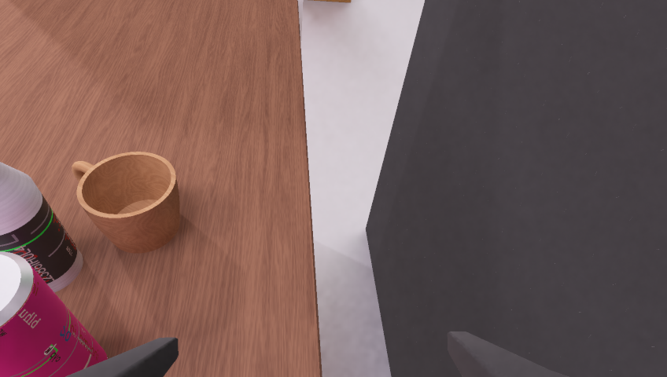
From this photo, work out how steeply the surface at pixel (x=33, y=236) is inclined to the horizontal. Around 90°.
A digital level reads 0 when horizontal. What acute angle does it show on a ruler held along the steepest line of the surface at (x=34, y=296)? Around 90°.
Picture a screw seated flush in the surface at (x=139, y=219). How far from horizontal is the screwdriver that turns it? Around 2°.
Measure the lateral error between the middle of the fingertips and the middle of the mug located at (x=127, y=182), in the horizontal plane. Around 0.242 m.
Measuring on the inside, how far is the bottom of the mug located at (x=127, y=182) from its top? Around 0.057 m.
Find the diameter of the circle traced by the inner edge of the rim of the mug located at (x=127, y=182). Around 0.072 m.
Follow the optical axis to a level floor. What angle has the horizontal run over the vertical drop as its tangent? Around 43°.
